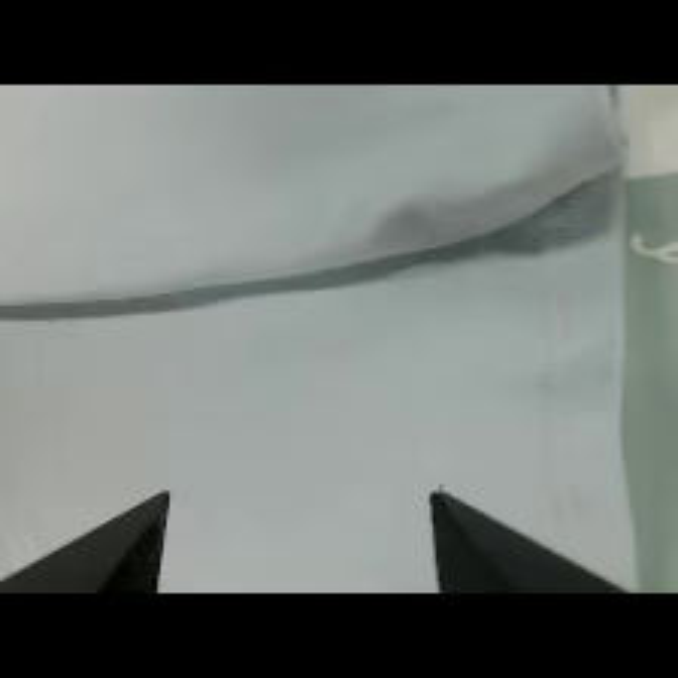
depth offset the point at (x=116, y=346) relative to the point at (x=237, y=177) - 0.06 metres
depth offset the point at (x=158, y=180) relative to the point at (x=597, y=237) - 0.09 metres
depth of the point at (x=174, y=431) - 0.33 metres
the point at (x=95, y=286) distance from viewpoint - 0.34 metres
